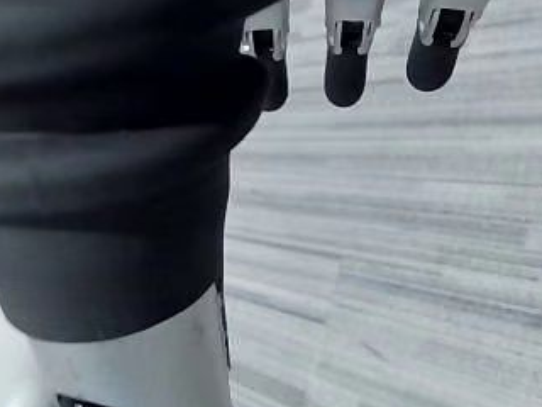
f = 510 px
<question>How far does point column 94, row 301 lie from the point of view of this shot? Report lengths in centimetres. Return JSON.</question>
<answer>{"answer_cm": 6.1}</answer>
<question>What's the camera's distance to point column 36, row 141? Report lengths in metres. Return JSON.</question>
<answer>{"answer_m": 0.052}</answer>
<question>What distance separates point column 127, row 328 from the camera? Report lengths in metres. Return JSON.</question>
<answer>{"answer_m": 0.064}</answer>
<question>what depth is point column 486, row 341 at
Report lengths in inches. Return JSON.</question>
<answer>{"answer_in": 24.9}</answer>
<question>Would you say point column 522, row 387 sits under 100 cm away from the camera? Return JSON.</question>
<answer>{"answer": true}</answer>
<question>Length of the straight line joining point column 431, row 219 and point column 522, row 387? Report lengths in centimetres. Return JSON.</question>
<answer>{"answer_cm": 23.8}</answer>
